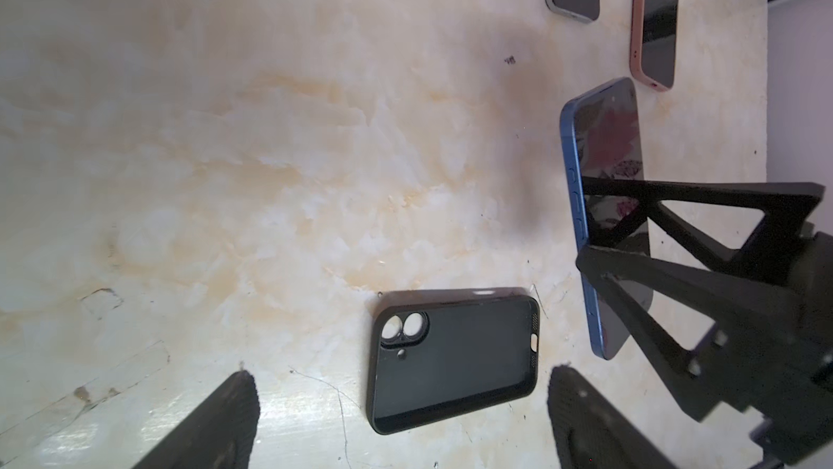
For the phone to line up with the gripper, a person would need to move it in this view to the left.
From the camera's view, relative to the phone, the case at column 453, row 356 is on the left.
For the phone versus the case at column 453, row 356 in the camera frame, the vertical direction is up.
